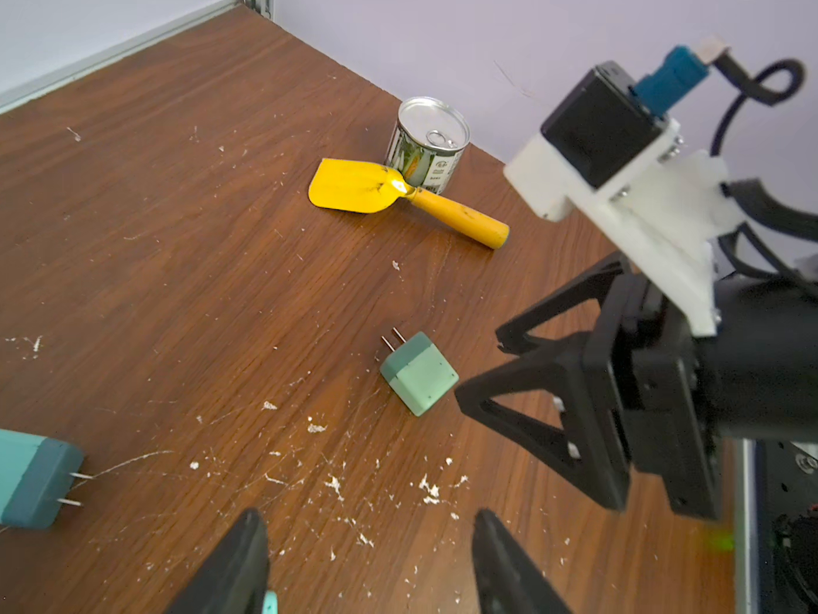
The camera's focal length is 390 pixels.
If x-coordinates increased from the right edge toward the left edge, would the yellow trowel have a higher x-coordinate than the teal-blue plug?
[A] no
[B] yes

A

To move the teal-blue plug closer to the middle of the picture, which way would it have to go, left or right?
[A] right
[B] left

A

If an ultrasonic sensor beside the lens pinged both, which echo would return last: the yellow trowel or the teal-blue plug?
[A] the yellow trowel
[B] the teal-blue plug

A

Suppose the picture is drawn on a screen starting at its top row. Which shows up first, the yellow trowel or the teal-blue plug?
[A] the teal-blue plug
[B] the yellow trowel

B

